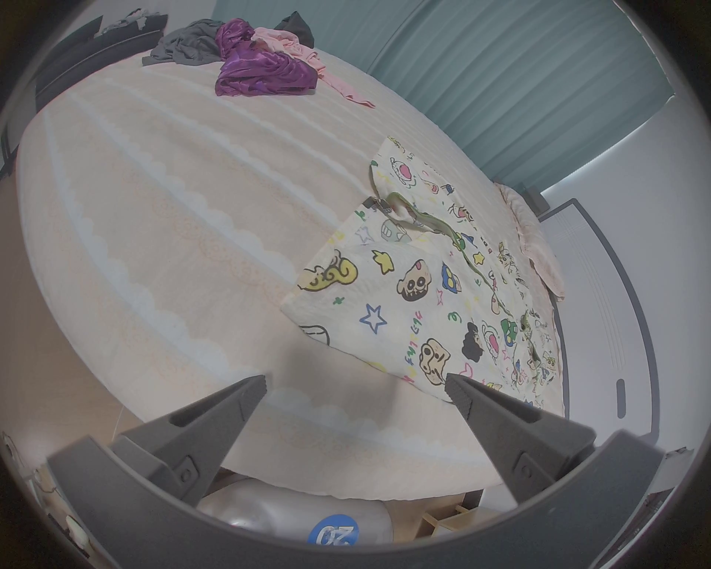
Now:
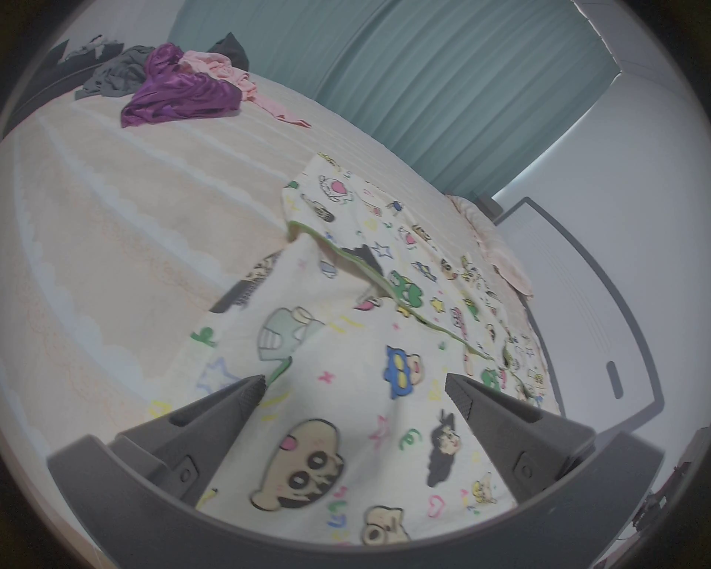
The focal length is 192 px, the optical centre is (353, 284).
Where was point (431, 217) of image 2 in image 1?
[477, 203]
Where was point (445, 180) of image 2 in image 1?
[494, 168]
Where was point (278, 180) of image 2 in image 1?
[362, 159]
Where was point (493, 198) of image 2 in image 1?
[542, 193]
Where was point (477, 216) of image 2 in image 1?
[522, 209]
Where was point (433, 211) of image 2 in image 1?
[480, 198]
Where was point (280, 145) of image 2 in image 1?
[356, 126]
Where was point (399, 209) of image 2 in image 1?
[450, 191]
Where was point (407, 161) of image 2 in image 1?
[458, 144]
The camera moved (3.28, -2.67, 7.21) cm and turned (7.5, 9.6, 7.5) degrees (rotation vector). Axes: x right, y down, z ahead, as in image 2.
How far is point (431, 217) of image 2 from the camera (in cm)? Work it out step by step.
Same point in image 1: (477, 203)
Lens distortion: too large to triangulate
Estimated depth ≈ 49.9 cm
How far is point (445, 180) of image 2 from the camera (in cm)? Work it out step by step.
Same point in image 1: (494, 168)
Lens distortion: too large to triangulate
Estimated depth ≈ 136.2 cm
